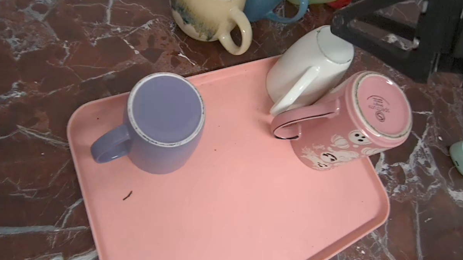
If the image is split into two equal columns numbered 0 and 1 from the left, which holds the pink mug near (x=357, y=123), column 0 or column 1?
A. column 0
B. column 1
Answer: B
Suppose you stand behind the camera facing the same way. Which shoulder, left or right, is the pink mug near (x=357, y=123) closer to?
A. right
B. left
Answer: A
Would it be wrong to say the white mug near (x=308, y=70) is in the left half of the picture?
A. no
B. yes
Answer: B
